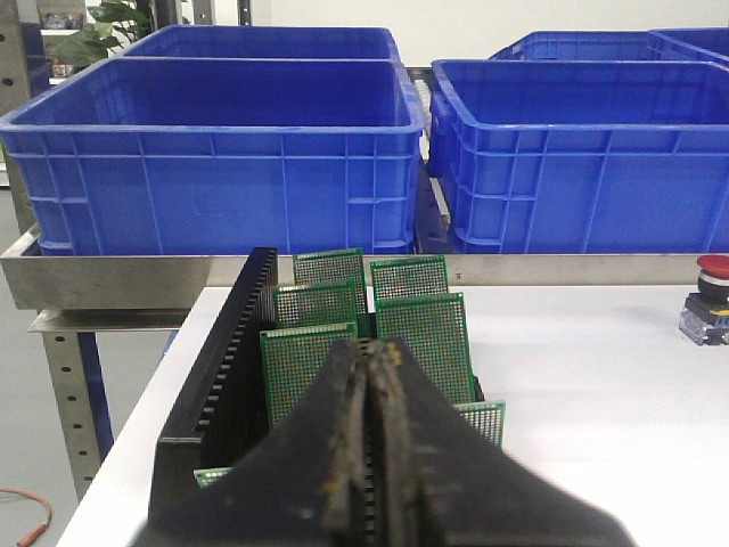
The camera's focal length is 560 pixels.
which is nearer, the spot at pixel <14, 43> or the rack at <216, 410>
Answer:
rack at <216, 410>
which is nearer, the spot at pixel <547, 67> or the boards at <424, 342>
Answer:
boards at <424, 342>
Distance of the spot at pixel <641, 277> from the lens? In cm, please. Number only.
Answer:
60.1
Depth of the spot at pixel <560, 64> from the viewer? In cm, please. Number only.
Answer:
76.1
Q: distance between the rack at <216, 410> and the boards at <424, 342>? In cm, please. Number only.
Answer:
14.5
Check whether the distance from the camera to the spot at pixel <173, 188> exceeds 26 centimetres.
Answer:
Yes.
